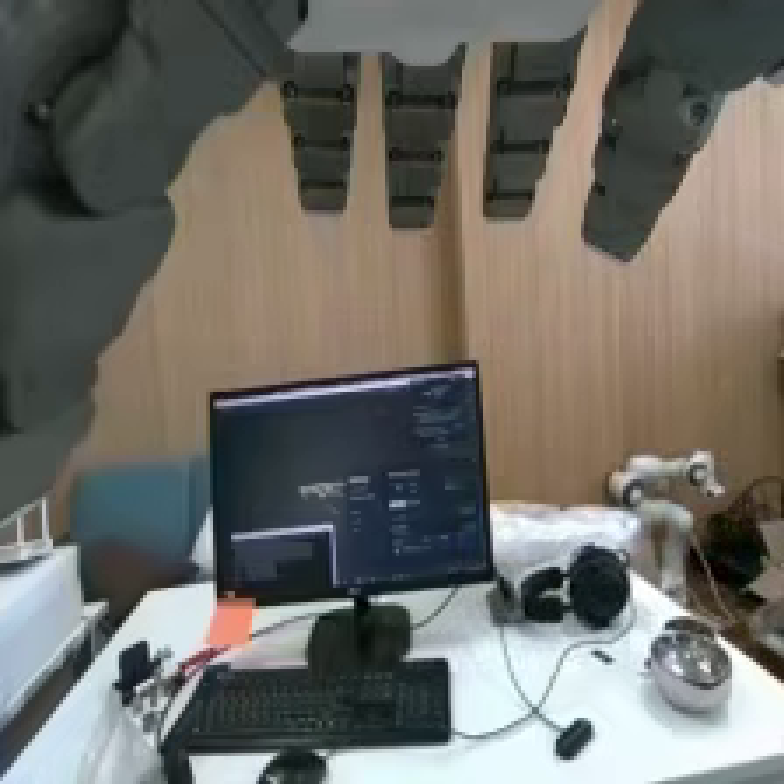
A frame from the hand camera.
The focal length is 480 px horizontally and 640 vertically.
> How far apart, point to point, are the monitor and the white desk? Roughly is fine.
0.44 metres
> Quick question, how long is the monitor? Roughly is fine.
0.54 metres
> Which of these two is further from the camera: the white desk, the monitor?
The monitor
